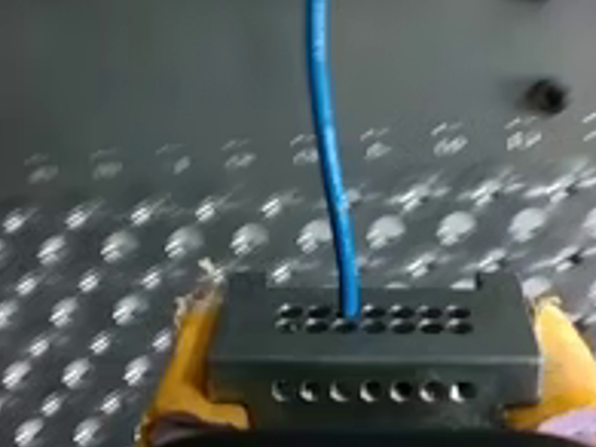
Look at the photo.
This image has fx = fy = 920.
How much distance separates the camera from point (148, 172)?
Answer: 26.9 centimeters.
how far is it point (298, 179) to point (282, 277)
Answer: 3.0 centimeters.
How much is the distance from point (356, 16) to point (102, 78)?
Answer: 7.5 centimeters.
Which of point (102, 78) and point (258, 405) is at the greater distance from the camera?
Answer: Point (102, 78).
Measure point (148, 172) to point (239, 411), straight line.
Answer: 16.2 centimeters.
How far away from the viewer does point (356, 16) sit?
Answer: 24.4 centimeters.
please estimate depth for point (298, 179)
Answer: 26.0 centimeters.
